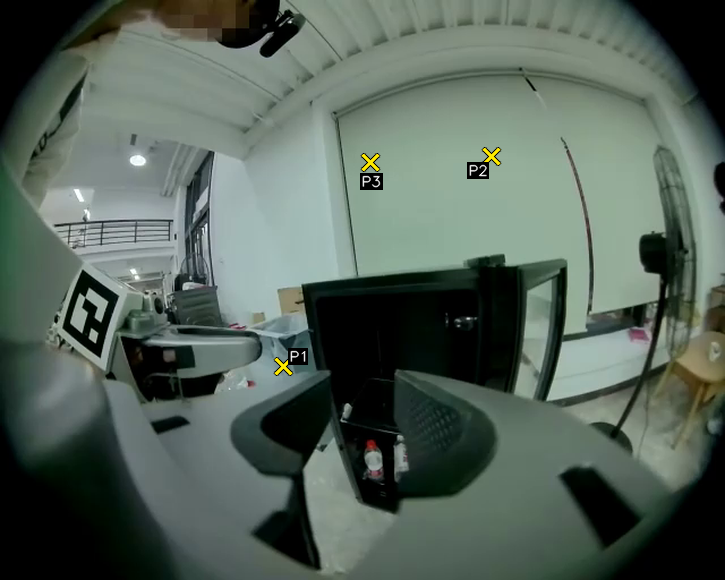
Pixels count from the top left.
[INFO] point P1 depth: 29.8 inches
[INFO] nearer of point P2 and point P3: point P2
